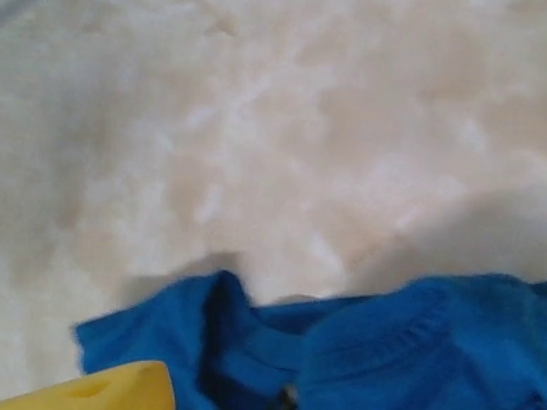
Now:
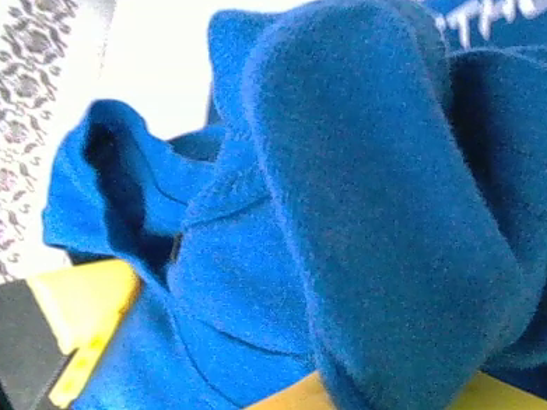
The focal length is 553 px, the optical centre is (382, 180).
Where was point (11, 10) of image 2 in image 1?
out of view
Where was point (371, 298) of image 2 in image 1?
moved
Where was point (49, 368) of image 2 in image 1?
out of view
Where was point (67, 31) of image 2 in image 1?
out of view
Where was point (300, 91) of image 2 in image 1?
moved
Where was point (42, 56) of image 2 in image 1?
out of view
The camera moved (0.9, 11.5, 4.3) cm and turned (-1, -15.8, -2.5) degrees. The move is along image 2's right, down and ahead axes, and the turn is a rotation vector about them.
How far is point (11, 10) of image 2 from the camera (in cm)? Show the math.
Match in image 1: out of view, so can't triangulate
Estimated depth: about 67.8 cm
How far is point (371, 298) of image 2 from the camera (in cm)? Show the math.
Match in image 1: it moved, so can't triangulate
Estimated depth: about 6.0 cm
